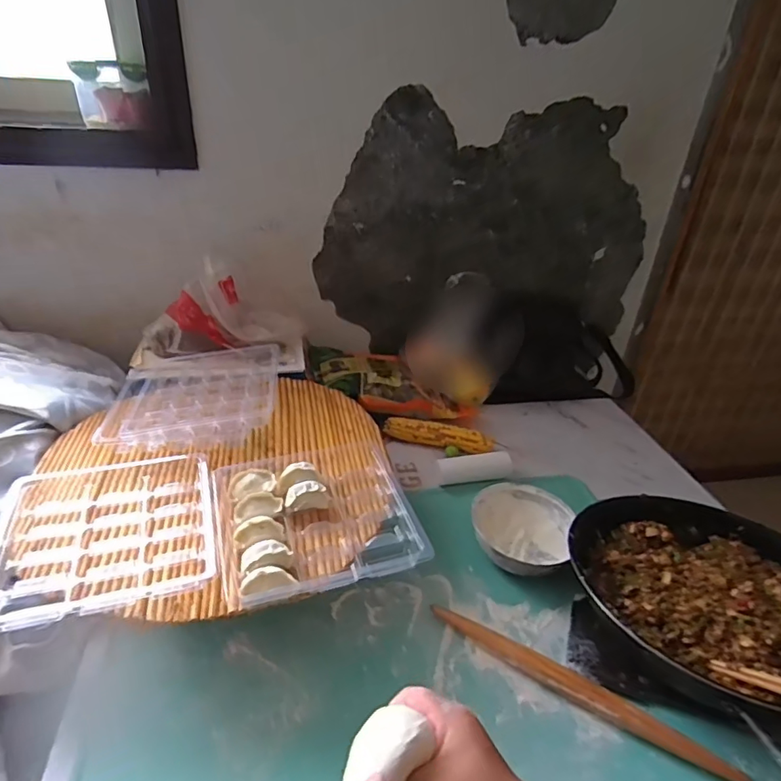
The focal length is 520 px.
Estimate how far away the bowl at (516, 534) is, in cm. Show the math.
Opposite edges: (470, 515), (575, 515)
Real size ≈ 14.4 cm
Apparent size = 575 − 470 = 105 px
Depth = focal length × real size ÷ apparent size = 520 × 14.4 ÷ 105 = 71.3 cm
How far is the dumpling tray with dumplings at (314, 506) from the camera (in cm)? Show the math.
Opposite edges: (223, 591), (429, 541)
Real size ≈ 24.6 cm
Apparent size = √((429 − 223)² + (591 − 541)²) = 212 px
Depth = focal length × real size ÷ apparent size = 520 × 24.6 ÷ 212 = 60.3 cm
